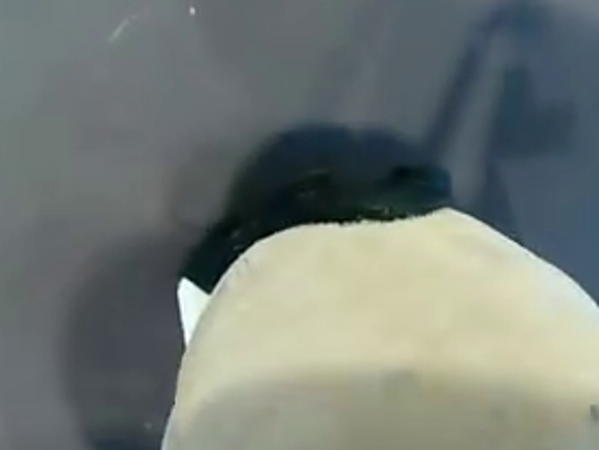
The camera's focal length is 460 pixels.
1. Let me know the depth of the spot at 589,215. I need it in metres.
The depth is 0.135 m.
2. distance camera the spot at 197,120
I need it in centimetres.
13.9 cm from the camera.
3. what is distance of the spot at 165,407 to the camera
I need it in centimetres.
Roughly 13.8 cm from the viewpoint.
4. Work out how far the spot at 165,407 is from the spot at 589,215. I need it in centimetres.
Roughly 16.0 cm.
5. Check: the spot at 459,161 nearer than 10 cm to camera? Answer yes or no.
no
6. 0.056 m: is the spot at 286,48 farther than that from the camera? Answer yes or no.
yes
